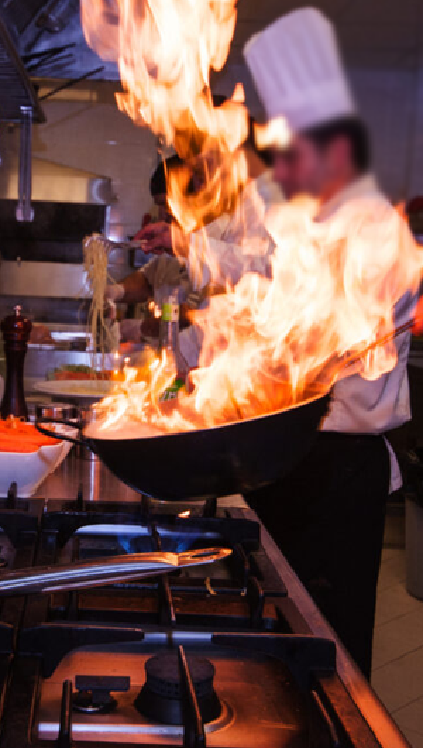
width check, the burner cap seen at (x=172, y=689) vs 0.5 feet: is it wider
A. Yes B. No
B

